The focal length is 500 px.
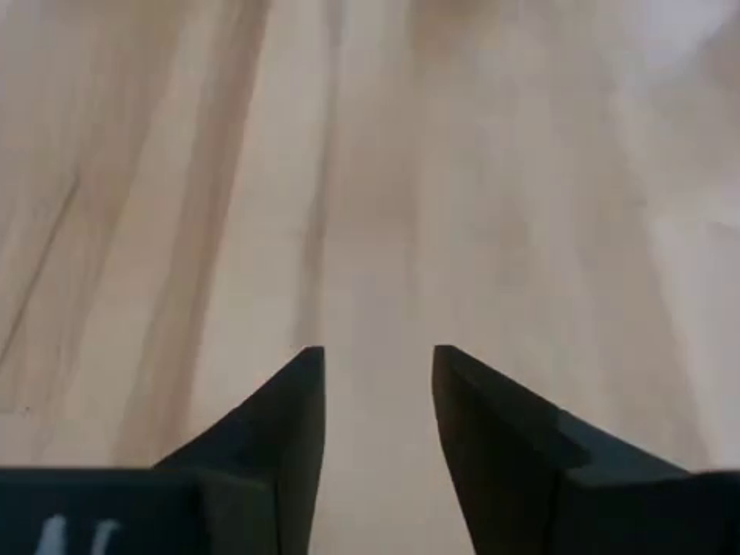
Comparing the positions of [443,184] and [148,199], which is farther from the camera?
[443,184]

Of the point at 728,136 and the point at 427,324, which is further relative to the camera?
the point at 728,136

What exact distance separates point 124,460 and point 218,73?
0.656 feet

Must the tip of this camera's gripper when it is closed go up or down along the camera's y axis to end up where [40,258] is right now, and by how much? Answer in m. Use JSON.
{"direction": "up", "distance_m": 0.027}

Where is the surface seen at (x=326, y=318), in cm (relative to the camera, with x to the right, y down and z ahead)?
(-1.9, 1.8, 21.3)

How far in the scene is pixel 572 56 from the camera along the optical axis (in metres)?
0.350

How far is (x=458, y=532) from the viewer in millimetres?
186

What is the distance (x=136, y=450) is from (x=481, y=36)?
31.8cm

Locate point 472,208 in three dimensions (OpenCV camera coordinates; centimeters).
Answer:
(5.2, -3.6, 26.4)

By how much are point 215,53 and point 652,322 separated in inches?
10.62

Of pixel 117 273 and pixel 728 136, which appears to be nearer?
pixel 117 273

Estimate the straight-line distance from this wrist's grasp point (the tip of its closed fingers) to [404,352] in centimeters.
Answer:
10.7

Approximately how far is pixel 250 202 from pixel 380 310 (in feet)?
0.259

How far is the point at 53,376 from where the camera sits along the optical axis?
0.571 feet

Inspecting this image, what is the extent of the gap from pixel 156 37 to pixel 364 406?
227 mm

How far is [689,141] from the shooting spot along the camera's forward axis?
0.337 meters

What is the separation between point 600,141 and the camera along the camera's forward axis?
315 millimetres

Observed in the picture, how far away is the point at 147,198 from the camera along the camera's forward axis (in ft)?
0.716

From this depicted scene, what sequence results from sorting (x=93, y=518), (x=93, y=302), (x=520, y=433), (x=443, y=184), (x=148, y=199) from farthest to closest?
1. (x=443, y=184)
2. (x=148, y=199)
3. (x=93, y=302)
4. (x=520, y=433)
5. (x=93, y=518)

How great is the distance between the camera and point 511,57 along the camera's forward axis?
0.332m

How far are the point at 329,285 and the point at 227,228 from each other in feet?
0.174

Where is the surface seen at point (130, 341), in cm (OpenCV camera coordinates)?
(-9.4, 2.5, 18.7)

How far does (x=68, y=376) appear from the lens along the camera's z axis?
176mm

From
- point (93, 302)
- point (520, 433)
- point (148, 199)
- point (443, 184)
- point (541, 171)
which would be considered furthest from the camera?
point (541, 171)

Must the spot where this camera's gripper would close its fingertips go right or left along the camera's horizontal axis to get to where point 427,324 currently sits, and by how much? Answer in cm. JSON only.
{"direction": "right", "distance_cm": 2.4}

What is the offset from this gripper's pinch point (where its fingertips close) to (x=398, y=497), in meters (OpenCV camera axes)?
(0.009, 0.063, 0.077)

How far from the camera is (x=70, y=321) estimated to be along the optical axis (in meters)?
0.185
